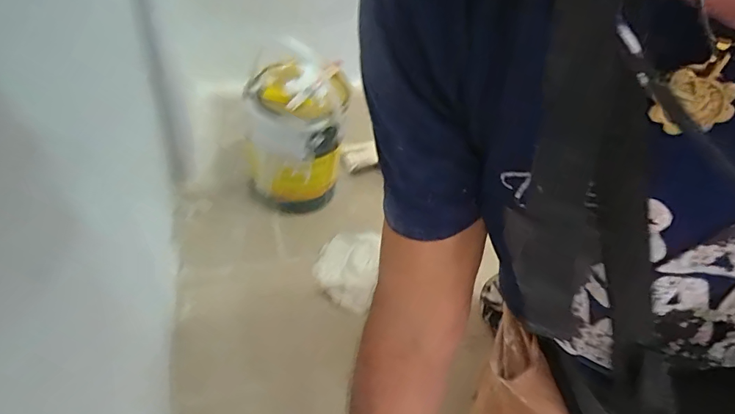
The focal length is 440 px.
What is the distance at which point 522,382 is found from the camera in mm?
382

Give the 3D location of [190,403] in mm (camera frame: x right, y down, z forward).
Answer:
(-216, 240, 546)

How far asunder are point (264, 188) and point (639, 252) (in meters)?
0.632

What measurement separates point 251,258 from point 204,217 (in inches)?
4.94

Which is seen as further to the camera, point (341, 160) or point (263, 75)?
point (341, 160)

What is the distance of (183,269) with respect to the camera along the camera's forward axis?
69.2 cm

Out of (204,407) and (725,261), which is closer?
(725,261)

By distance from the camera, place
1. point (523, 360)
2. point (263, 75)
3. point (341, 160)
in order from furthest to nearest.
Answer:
point (341, 160) → point (263, 75) → point (523, 360)

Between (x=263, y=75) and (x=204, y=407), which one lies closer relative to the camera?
(x=204, y=407)

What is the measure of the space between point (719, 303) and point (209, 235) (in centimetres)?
71.0

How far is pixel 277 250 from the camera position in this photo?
29.76 inches

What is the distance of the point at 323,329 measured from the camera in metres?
0.673

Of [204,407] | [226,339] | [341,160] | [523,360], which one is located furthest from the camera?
[341,160]

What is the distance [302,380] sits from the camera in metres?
0.628

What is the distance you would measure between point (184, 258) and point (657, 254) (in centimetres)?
66.5

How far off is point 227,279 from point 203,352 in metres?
0.131

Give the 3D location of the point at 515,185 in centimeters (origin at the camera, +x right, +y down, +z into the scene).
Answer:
(7.5, -1.1, 22.2)

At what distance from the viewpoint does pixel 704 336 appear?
8.58 inches

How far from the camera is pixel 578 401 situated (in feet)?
1.215

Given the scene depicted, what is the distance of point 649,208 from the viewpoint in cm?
18.4

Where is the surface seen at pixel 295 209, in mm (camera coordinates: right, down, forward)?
(-130, 5, 806)

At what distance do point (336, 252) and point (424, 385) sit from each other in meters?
0.439

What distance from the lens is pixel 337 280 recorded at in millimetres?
725
